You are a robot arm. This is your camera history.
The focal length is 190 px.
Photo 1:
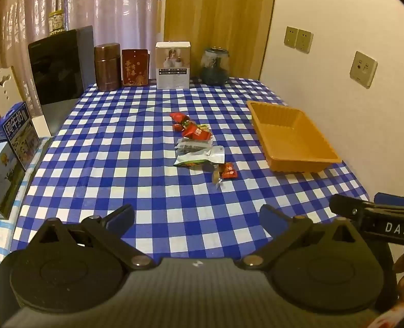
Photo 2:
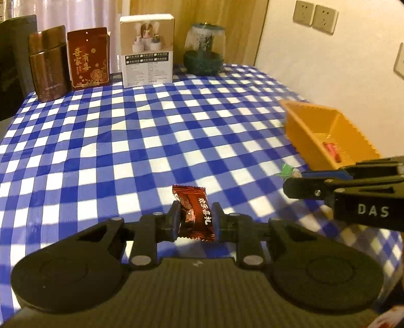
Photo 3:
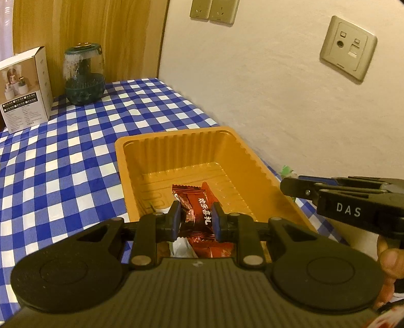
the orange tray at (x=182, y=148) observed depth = 33.0 cm
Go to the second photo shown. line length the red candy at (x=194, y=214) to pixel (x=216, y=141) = 19.9 cm
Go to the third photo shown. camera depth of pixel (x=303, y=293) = 4.1 cm
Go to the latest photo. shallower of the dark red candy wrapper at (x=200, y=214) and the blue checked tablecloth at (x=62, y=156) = The dark red candy wrapper
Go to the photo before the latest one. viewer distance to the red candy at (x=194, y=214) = 15.0 cm
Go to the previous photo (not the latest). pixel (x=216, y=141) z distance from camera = 33.0 cm
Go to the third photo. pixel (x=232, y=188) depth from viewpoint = 33.6 cm
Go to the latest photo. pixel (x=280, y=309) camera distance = 3.8 cm
